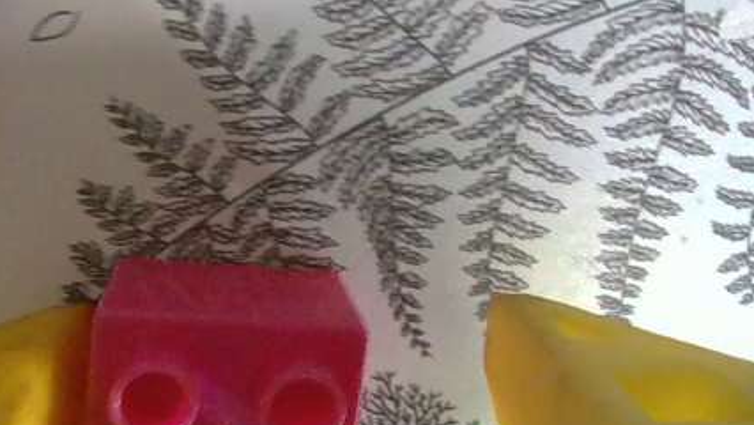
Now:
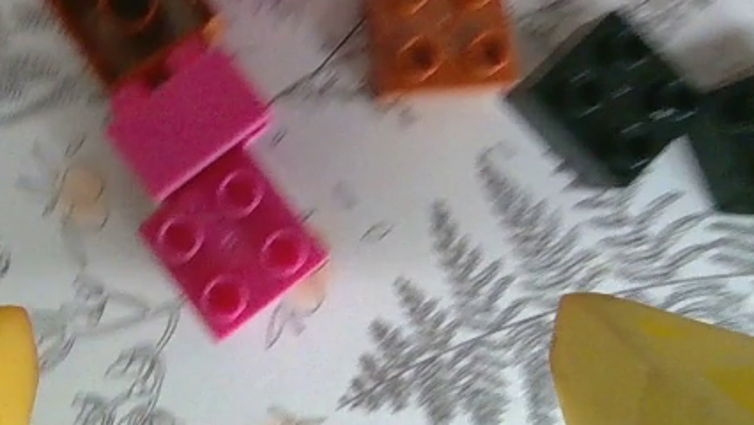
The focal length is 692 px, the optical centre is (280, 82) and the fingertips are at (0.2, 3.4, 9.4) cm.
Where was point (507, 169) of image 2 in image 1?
out of view
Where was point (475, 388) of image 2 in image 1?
[285, 256]
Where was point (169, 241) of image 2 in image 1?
out of view
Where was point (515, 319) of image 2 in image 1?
[334, 132]
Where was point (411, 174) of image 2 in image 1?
out of view
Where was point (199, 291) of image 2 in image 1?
out of view
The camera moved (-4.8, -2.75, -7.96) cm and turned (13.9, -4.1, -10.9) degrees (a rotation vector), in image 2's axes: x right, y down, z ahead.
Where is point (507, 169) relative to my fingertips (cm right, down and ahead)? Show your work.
Same point in image 1: out of view, so can't triangulate
Depth by eye ~ 17.7 cm
Right of the camera = (x - centre x) * depth / focal length = (507 - 280) * 17.7 / 692 = 5.8 cm
Down from the camera = (y - centre y) * depth / focal length = (169 - 82) * 17.7 / 692 = 2.2 cm
From the fingertips = (right, down, depth) - fingertips = (5.8, 2.2, 17.7) - (0.2, 3.4, 9.4) = (5.6, -1.2, 8.3) cm
Between the fingers? no
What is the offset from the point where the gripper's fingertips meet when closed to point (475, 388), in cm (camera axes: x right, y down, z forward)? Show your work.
Same point in image 1: (285, 256)
Lens distortion: small
With the camera's turn undone = (285, 256) rotated by (-13.9, 4.1, 10.9) degrees = (284, 452)
Disparity in x = 284 - 475 = -191 px
Pixels from centre = 284 - 280 = 4 px
Depth = (focal length * move right - pixels from centre * move ahead) / disparity = (692 * (-4.8) - 4 * (-7.96)) / (-191) = (-3321.6 - (-31.84)) / (-191) = -3289.76 / (-191) = 17.2 cm
Right of the camera = (x - centre x) * depth / focal length = (475 - 280) * 17.2 / 692 = 4.8 cm
Down from the camera = (y - centre y) * depth / focal length = (388 - 82) * 17.2 / 692 = 7.6 cm
From the fingertips = (right, down, depth) - fingertips = (4.8, 7.6, 17.2) - (0.2, 3.4, 9.4) = (4.6, 4.2, 7.8) cm
Between the fingers? no
